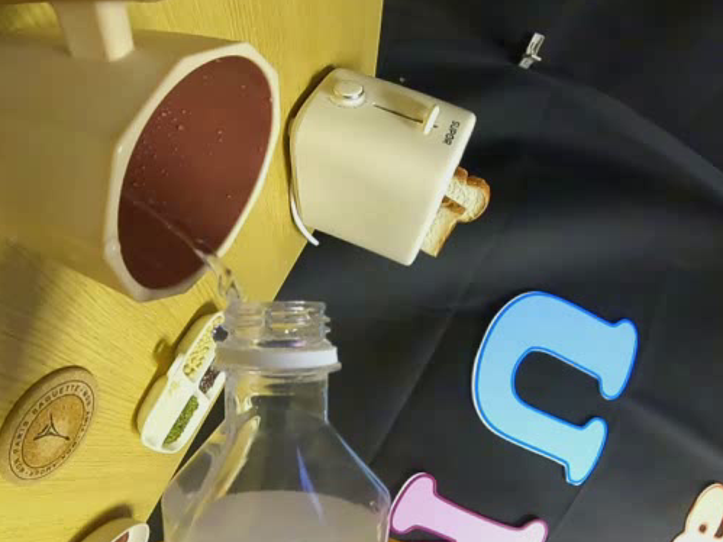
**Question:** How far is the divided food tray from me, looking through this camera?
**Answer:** 0.365 meters

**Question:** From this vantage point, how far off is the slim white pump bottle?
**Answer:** slim white pump bottle not found

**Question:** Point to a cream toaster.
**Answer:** <375, 163>

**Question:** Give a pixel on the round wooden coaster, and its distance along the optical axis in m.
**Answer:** <47, 425>, 0.207 meters

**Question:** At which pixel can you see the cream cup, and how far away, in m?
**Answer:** <99, 157>, 0.071 meters

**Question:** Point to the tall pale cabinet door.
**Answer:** tall pale cabinet door not visible

